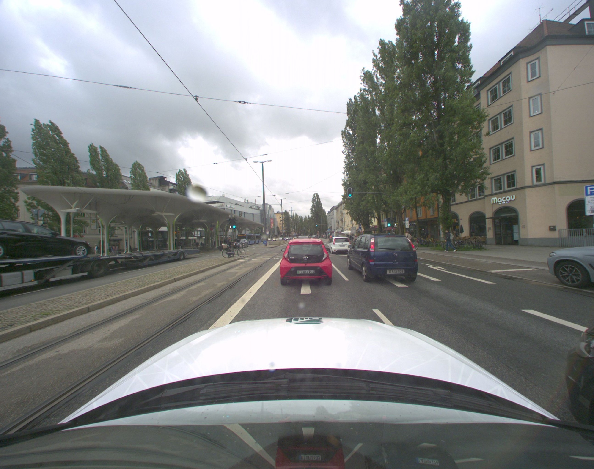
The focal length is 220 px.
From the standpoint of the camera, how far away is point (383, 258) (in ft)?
22.3

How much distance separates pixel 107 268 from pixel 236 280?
8.04 meters

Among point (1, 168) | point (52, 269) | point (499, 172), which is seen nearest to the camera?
point (52, 269)

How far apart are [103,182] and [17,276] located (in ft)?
198

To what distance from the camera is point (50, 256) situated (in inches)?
378

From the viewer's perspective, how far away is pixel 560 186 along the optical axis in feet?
59.0

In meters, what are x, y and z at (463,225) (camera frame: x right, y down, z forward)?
(20.94, -0.98, 28.57)

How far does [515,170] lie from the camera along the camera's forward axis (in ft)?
66.6

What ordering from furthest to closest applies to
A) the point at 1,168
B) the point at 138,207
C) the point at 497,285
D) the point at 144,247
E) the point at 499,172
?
the point at 144,247
the point at 1,168
the point at 138,207
the point at 499,172
the point at 497,285

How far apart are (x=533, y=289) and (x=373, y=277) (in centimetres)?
414

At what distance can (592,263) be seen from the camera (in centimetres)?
572

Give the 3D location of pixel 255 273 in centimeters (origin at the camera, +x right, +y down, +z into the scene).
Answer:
(-190, 164, 926)

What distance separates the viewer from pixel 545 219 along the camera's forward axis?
18.7 metres

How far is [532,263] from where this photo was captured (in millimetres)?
10077

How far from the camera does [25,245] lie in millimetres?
7970

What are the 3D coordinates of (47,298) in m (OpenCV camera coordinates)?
(-7.25, 1.83, 6.36)

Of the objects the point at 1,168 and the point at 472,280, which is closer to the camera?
the point at 472,280

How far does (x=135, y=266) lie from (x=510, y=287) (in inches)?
754

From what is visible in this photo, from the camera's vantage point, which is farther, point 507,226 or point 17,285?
point 507,226

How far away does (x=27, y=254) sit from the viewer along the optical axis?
25.6 ft

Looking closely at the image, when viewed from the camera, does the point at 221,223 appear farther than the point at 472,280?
Yes

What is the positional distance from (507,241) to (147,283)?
1288 inches

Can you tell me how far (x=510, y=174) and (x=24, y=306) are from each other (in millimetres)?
31200
